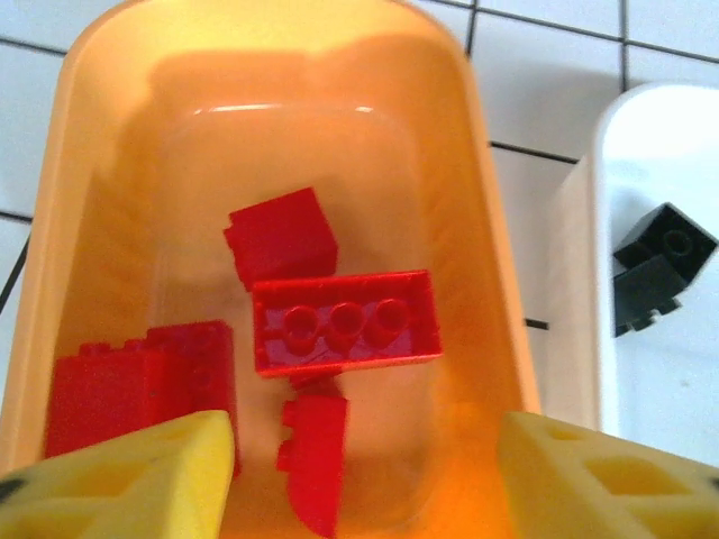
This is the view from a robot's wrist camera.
Question: For this image, determine the depth of the point at column 65, row 268.
Options: 0.155 meters | 0.091 meters
Answer: 0.155 meters

Question: Which has the larger depth value, the point at column 566, row 502 or the orange tray at column 281, row 80?
Options: the point at column 566, row 502 | the orange tray at column 281, row 80
Answer: the orange tray at column 281, row 80

Question: How big is the depth gap between the point at column 670, row 353 and the point at column 181, row 341?
Options: 0.040 meters | 0.026 meters
Answer: 0.040 meters

